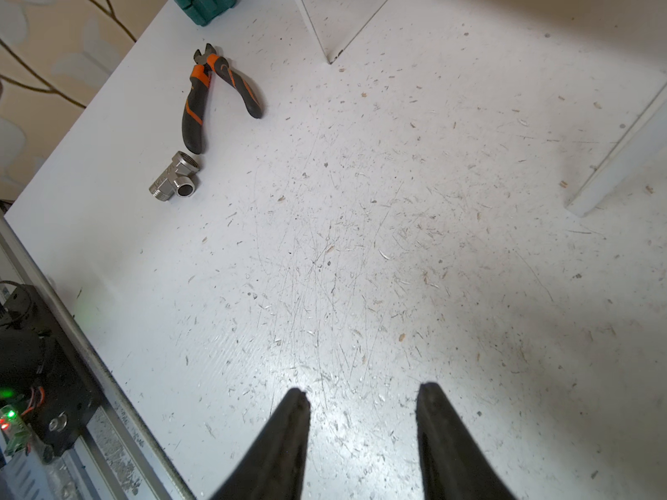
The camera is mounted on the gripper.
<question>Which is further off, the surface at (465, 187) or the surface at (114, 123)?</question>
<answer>the surface at (114, 123)</answer>
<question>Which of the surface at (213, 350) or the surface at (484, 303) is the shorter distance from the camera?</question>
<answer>the surface at (484, 303)</answer>
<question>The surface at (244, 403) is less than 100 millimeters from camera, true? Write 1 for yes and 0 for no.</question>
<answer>0</answer>
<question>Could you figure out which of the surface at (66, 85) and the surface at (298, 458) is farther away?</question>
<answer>the surface at (66, 85)</answer>
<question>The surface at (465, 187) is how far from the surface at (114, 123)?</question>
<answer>473 millimeters</answer>
